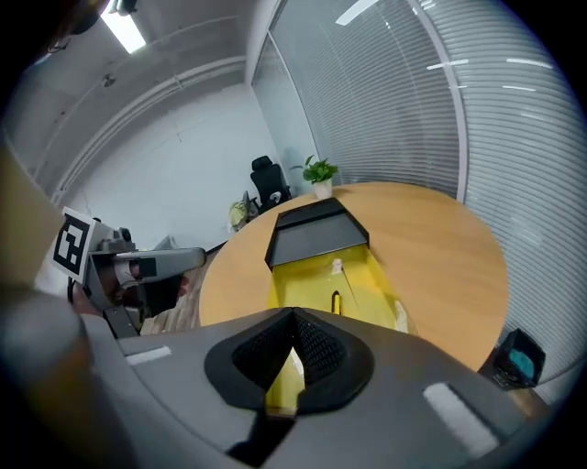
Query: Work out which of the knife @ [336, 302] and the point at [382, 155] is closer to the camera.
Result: knife @ [336, 302]
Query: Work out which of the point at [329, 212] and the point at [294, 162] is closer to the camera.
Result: point at [329, 212]
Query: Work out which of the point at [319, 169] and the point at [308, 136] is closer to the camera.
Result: point at [319, 169]
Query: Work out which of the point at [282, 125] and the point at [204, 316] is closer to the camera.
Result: point at [204, 316]
